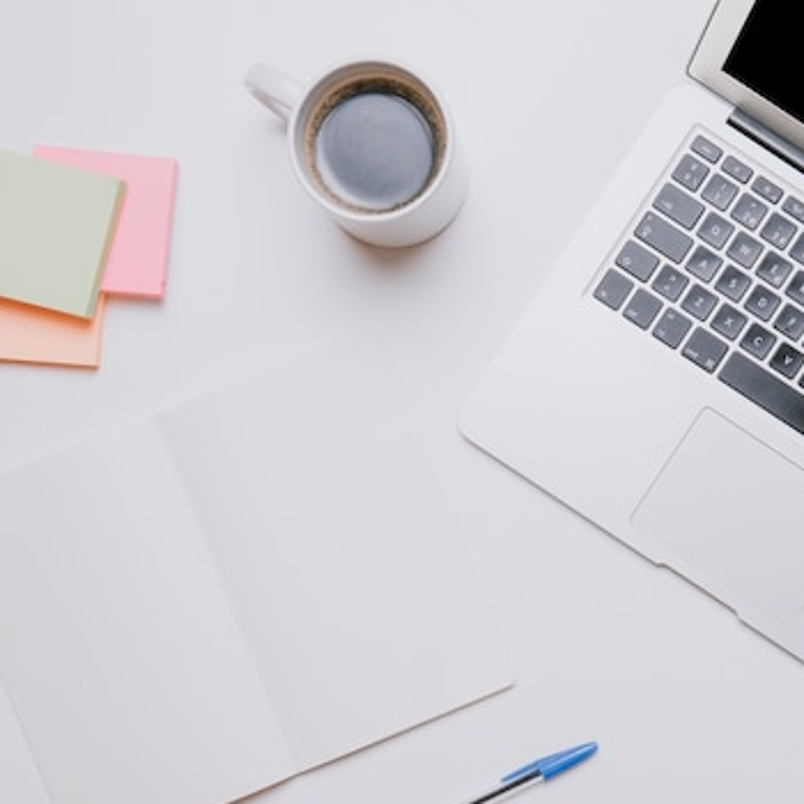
Query: 5.4 inches wide hole, the open notebook at x=226, y=596 pass or not
a: No b: Yes
Result: a: No
Query: If I'm looking through this camera, how far away is the ballpoint pen?
a: 18.0 inches b: 30.8 inches c: 52.6 inches
Result: b: 30.8 inches
